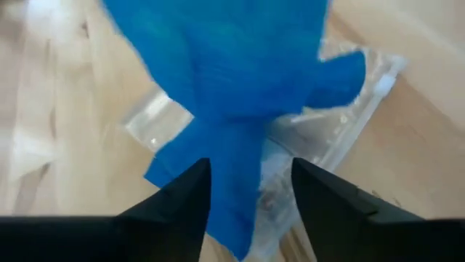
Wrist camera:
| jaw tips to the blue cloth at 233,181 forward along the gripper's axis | 3.3 centimetres |
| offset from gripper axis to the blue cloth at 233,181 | 0.9 centimetres to the left and 2.8 centimetres down |
